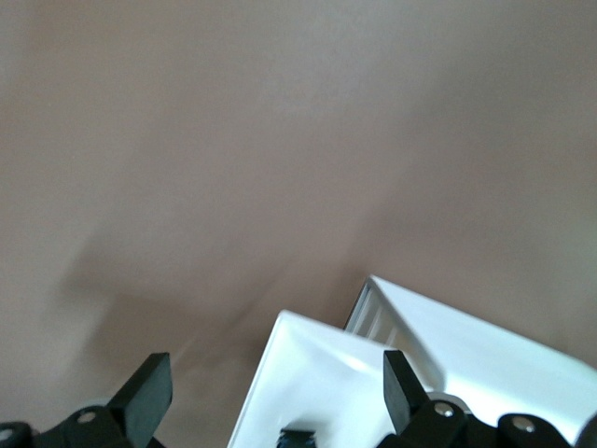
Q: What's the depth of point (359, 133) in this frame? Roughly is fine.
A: Roughly 50 cm from the viewpoint.
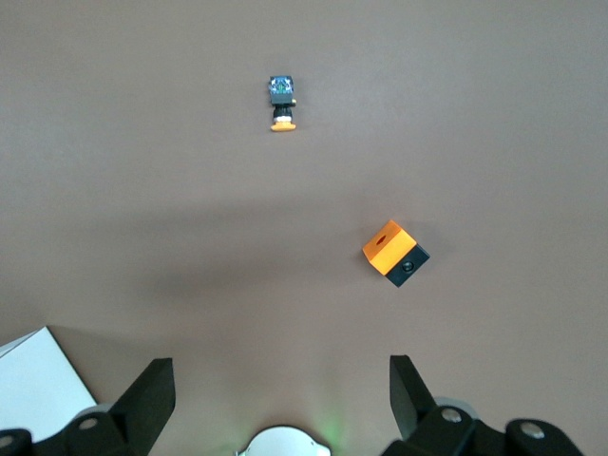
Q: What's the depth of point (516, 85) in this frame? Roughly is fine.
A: Roughly 57 cm from the viewpoint.
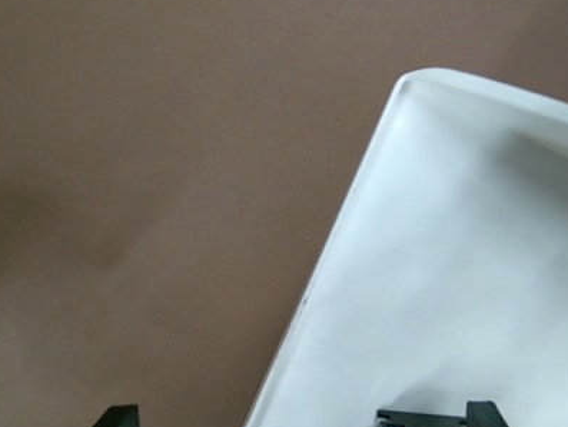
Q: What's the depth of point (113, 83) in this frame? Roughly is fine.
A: Roughly 40 cm from the viewpoint.
